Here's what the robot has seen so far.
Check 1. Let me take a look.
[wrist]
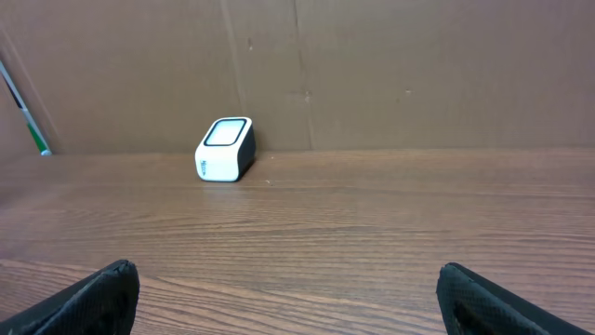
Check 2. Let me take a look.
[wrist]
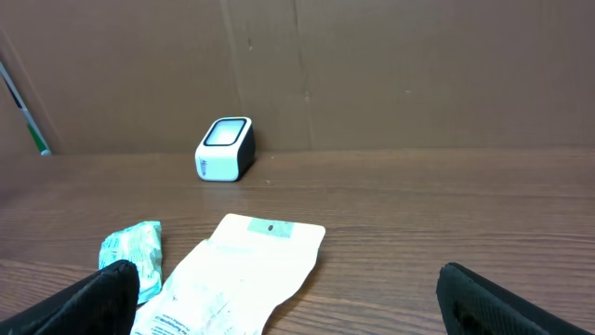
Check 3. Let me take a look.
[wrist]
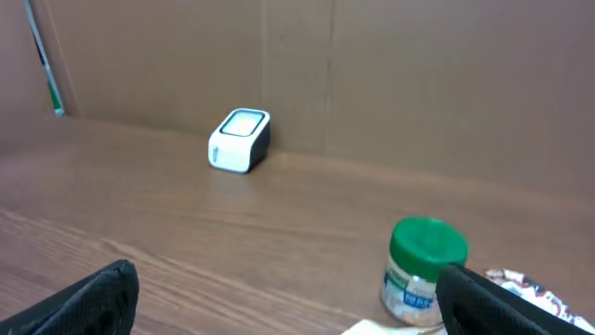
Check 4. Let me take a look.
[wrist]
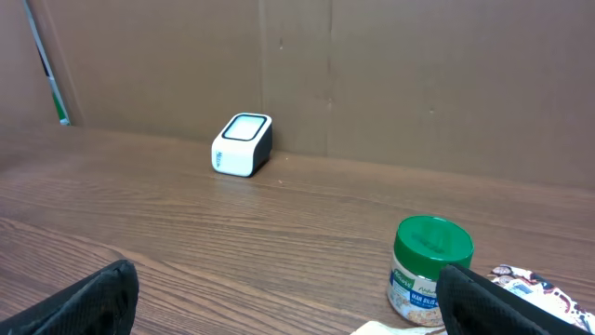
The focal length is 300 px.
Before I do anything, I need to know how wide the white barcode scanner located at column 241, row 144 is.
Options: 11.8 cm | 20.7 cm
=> 11.8 cm
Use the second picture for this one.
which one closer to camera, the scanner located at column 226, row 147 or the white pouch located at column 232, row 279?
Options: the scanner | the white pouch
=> the white pouch
